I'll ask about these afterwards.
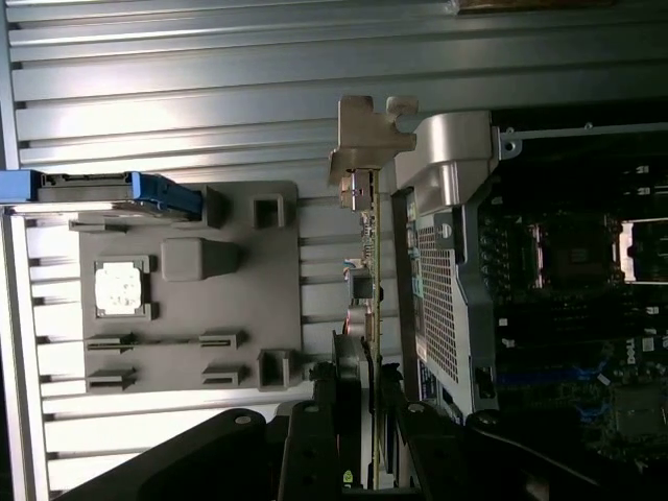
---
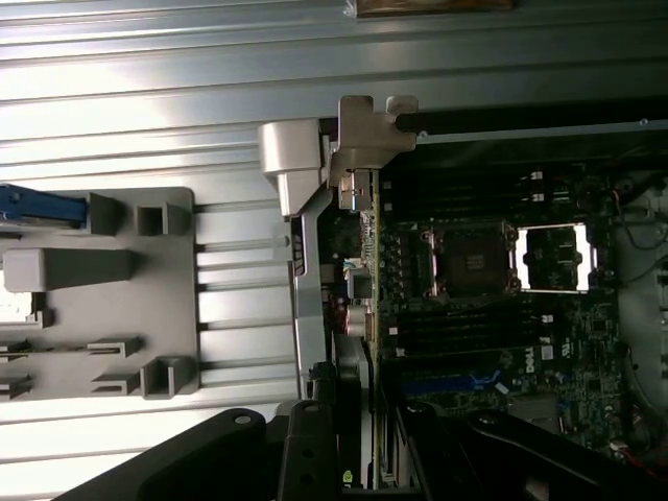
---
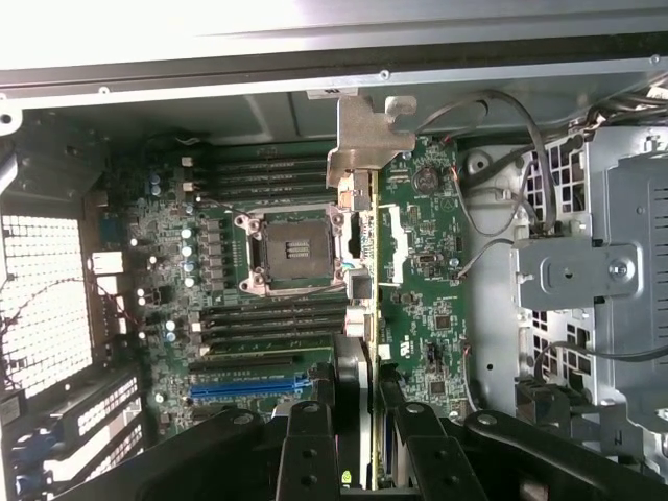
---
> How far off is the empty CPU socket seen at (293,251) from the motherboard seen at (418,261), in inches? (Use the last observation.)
4.2in.
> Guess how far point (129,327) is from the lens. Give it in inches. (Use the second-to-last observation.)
16.1in.
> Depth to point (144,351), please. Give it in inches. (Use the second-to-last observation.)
16.1in.
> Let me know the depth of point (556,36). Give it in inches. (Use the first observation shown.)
16.4in.
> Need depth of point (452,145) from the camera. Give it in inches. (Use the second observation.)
10.7in.
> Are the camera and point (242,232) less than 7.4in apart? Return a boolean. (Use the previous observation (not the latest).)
False
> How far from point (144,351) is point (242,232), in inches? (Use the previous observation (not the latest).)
6.1in.
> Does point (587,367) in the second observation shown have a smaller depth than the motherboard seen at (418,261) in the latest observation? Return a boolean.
False
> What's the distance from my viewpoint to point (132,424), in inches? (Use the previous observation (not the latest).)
16.4in.
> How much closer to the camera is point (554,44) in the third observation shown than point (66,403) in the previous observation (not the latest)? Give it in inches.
8.3in.
